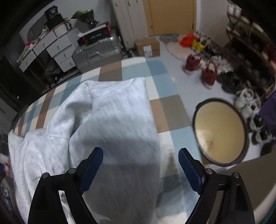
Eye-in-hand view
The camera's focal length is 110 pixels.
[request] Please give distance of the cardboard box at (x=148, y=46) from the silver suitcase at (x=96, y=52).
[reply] 46.4 cm
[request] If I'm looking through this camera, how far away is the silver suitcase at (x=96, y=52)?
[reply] It's roughly 72.8 cm from the lens.
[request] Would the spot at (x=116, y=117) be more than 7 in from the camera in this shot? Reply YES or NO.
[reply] NO.
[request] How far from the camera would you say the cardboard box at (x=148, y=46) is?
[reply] The camera is 80.7 cm from the cardboard box at (x=148, y=46).
